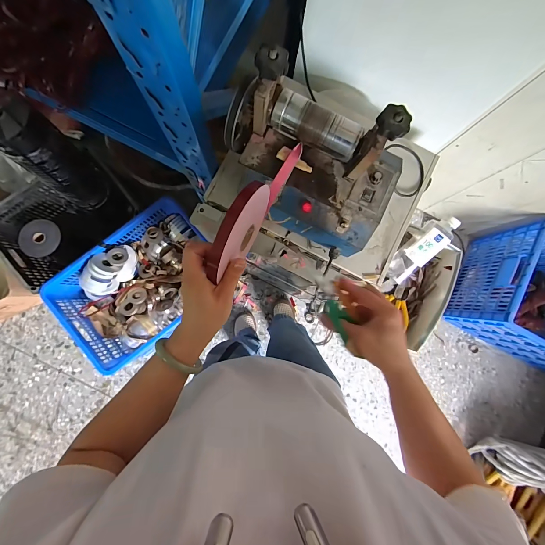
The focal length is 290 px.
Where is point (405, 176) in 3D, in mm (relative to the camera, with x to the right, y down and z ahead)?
(291, -211, 629)

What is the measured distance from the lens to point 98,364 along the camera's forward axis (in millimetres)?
1037

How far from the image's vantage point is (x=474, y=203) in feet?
4.042

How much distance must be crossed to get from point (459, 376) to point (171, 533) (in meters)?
1.727

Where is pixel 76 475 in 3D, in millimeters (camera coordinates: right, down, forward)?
(-179, 186, 262)

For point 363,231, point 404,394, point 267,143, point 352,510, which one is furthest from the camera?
point 363,231

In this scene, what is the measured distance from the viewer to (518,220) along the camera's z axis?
1234 mm

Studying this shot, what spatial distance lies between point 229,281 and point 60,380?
4.622 ft

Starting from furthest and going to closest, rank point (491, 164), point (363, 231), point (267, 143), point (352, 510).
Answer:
1. point (491, 164)
2. point (363, 231)
3. point (267, 143)
4. point (352, 510)

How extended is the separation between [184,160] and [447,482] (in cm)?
64.6

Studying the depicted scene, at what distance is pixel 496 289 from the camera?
1.196 meters

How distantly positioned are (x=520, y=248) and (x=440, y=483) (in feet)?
3.971

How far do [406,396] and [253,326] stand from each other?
106.6 cm

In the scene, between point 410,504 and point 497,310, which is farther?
point 497,310

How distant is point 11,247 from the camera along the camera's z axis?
44.06 inches

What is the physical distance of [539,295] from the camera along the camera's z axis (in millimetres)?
1381

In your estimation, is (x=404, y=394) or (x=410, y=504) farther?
(x=404, y=394)

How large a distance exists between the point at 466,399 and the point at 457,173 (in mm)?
1159

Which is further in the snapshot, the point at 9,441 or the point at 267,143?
the point at 9,441

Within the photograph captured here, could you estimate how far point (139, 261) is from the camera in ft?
3.949

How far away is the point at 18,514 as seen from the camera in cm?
22.8

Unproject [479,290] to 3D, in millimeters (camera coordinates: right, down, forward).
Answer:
(941, 81, 1305)

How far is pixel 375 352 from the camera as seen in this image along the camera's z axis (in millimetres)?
357
